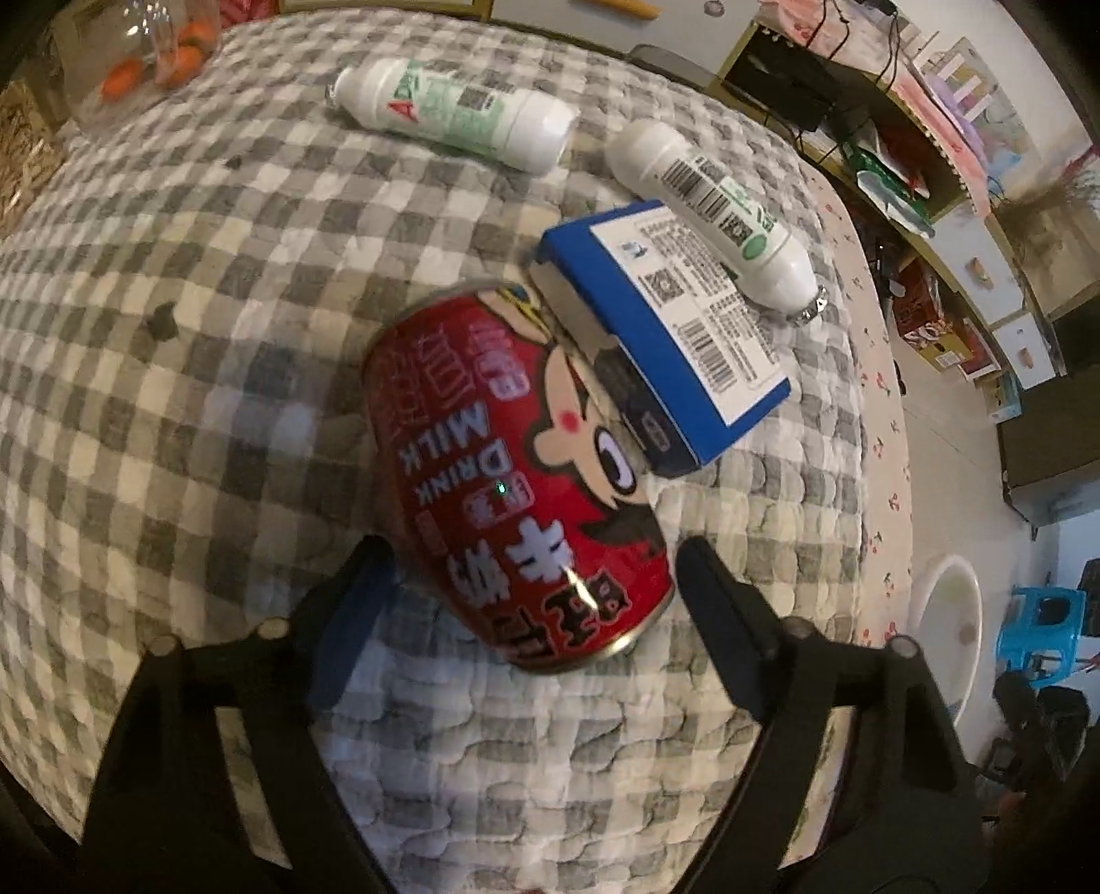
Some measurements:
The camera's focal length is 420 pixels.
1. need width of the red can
5.0 centimetres
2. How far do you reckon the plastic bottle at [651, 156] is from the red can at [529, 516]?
15.2 centimetres
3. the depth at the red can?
7.8 centimetres
